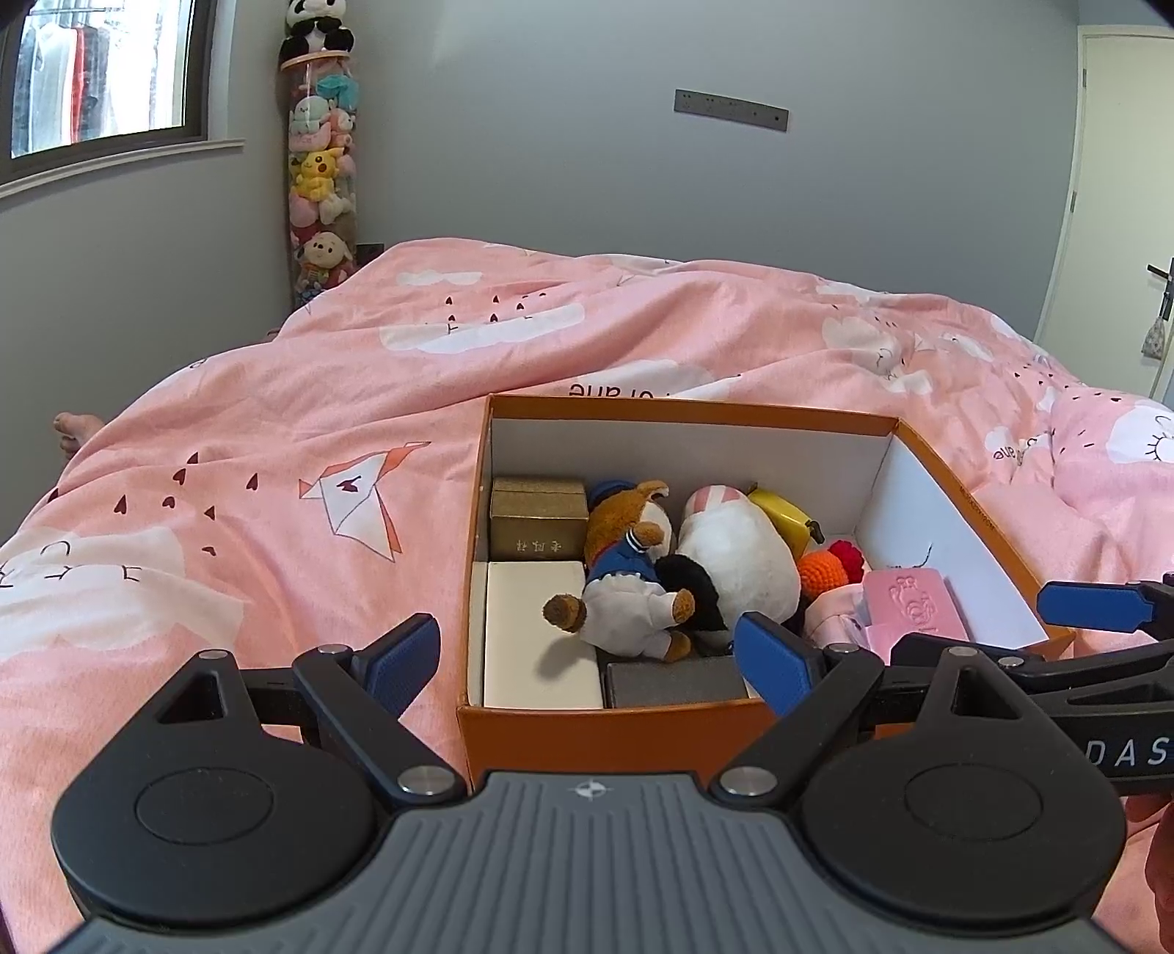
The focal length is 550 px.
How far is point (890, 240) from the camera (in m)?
1.774
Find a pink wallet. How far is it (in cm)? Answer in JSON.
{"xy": [914, 605], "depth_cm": 26.8}
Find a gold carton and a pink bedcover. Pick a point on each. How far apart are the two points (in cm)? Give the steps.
Gold carton: at (539, 517), depth ≈ 31.6 cm
Pink bedcover: at (279, 514), depth ≈ 33.6 cm
Gap across the image ≈ 18.6 cm
Depth gap = 33.6 - 31.6 = 2.0 cm
Distance = √(gap across the image² + depth gap²) = √(18.6² + 2.0²) = 18.7 cm
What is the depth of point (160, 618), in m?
0.184
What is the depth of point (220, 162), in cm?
117.4
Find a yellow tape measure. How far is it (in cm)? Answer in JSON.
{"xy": [785, 514], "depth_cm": 34.9}
